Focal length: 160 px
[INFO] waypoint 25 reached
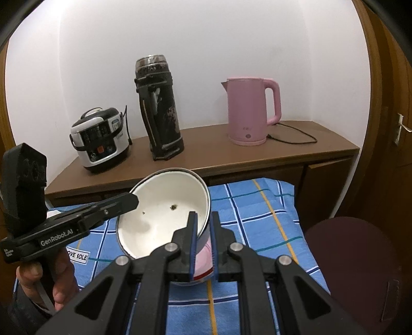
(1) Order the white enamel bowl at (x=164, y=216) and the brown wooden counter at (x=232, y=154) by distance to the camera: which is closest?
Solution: the white enamel bowl
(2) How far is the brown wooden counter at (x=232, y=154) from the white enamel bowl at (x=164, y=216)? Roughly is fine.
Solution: ~347 millimeters
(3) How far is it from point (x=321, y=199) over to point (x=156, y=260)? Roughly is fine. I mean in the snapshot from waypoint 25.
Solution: ~745 millimeters
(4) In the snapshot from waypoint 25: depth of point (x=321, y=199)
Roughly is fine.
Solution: ~562 millimeters
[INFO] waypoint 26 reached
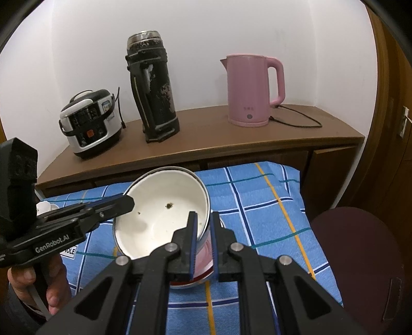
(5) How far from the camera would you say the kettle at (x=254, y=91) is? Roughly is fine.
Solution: ~416 millimeters
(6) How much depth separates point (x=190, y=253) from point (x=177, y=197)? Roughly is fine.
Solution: ~99 millimeters
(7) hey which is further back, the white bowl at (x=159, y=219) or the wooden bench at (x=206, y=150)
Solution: the wooden bench
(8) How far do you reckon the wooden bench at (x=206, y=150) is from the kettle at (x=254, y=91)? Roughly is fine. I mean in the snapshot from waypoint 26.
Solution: ~234 millimeters
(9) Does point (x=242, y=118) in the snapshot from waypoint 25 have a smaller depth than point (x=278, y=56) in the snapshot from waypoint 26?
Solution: yep
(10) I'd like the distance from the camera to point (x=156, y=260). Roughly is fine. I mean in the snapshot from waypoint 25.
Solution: ~64 millimeters
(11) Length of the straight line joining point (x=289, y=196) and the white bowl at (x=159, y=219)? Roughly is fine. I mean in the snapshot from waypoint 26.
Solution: ~259 millimeters
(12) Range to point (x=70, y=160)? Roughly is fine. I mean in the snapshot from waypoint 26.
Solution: ~450 millimeters
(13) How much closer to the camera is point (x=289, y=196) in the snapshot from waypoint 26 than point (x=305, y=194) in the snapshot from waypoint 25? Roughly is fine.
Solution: 221 millimeters
